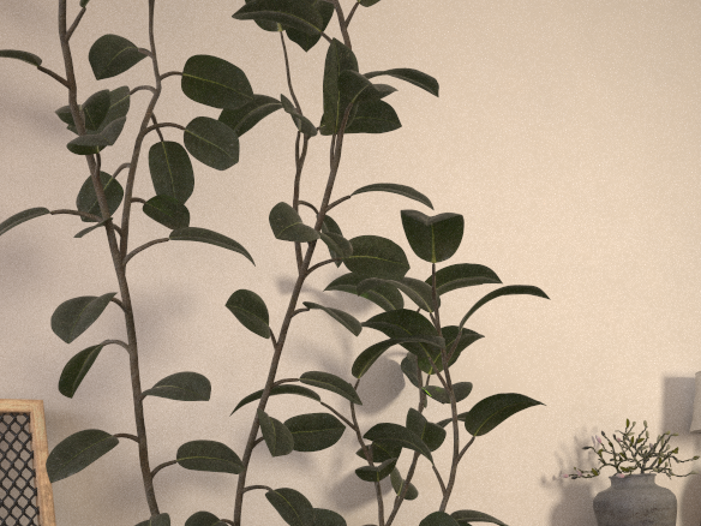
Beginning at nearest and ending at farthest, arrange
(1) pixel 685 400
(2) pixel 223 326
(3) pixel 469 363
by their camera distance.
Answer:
(2) pixel 223 326 < (3) pixel 469 363 < (1) pixel 685 400

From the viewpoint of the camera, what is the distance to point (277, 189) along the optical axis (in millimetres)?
2868

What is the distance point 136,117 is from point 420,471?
48.3 inches

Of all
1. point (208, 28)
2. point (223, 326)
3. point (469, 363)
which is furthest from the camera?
point (469, 363)

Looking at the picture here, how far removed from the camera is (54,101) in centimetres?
252

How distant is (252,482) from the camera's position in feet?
8.58

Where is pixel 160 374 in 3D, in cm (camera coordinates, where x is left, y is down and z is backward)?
(46, 27, -253)

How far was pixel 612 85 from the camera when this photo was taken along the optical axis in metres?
3.87

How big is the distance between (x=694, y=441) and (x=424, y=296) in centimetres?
178

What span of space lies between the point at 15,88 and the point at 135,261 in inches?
18.8

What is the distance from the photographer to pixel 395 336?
233cm

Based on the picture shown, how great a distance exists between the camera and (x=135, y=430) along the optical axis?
8.04 feet

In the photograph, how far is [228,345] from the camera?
2.66m

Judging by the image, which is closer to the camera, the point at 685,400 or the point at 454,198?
the point at 454,198

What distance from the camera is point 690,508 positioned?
364cm

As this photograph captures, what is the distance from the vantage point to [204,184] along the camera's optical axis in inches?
107

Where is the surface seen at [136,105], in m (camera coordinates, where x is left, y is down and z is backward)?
(0.53, -0.39, -2.66)

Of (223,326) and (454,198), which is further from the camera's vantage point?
(454,198)

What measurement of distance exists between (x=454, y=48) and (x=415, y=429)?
1329 millimetres

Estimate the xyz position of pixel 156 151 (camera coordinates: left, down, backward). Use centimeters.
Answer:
(38, -22, -212)

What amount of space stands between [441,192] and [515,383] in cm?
62

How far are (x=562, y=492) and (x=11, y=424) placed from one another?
1.79 meters

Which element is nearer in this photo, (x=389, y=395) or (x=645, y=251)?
(x=389, y=395)
